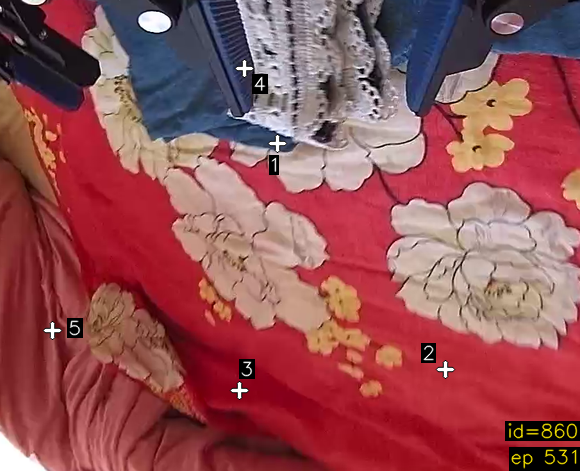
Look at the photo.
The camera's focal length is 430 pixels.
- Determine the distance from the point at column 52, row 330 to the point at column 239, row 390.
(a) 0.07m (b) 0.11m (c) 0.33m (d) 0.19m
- c
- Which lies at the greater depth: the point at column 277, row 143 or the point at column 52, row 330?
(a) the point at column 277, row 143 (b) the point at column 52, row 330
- b
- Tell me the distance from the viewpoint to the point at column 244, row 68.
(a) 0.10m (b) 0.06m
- a
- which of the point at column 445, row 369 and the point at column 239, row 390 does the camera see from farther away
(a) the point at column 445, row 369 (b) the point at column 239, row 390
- b
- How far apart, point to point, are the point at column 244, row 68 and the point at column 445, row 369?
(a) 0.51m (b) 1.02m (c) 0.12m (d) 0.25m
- d
